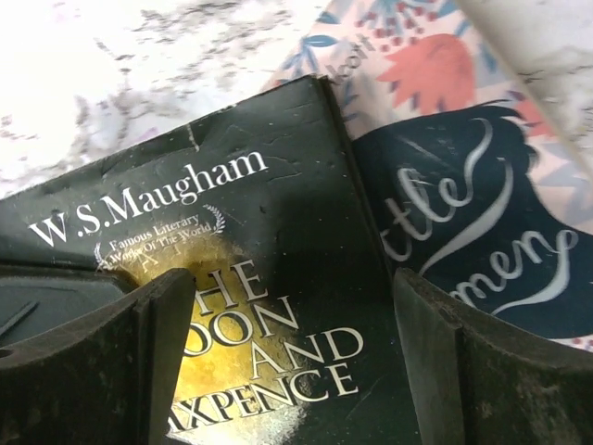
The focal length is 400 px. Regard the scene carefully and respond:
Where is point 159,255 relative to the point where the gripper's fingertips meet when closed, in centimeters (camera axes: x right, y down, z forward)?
(-4.9, -0.7, 0.2)

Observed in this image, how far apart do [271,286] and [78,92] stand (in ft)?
0.62

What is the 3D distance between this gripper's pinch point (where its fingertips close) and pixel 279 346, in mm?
28

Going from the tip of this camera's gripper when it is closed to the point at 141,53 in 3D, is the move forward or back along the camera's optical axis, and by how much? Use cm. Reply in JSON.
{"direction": "forward", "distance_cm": 6.4}

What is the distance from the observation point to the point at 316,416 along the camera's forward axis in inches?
6.27

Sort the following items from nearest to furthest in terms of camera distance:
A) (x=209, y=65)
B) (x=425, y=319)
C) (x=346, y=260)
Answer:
(x=425, y=319), (x=346, y=260), (x=209, y=65)

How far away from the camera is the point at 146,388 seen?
106mm

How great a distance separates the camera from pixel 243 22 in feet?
0.59

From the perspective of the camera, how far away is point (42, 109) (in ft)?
0.89

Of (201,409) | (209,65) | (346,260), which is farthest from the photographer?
(209,65)

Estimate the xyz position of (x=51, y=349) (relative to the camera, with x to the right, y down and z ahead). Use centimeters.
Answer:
(-4.6, 2.4, 7.5)

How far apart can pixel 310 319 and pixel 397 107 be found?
8.1 centimetres

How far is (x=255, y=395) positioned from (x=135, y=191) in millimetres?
92

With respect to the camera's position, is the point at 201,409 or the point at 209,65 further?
the point at 209,65

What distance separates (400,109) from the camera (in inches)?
5.27

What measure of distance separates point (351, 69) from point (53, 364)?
11.9 centimetres

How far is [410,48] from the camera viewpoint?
12.5 centimetres

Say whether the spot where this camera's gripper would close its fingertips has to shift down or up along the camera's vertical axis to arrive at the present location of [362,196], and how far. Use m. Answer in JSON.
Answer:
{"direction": "up", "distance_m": 0.029}

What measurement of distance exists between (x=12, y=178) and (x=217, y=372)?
0.27 metres

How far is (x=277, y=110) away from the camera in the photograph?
13.5 cm

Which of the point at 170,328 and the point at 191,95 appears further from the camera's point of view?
the point at 191,95

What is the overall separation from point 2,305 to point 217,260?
0.281 feet

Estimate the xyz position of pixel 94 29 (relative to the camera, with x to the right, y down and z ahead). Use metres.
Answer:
(-0.112, -0.106, 0.223)

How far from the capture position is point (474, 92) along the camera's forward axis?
0.12m

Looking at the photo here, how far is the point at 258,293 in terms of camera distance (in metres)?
0.15

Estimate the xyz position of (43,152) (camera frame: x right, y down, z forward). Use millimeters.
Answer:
(-180, -50, 288)

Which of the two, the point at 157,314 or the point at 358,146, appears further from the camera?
the point at 358,146
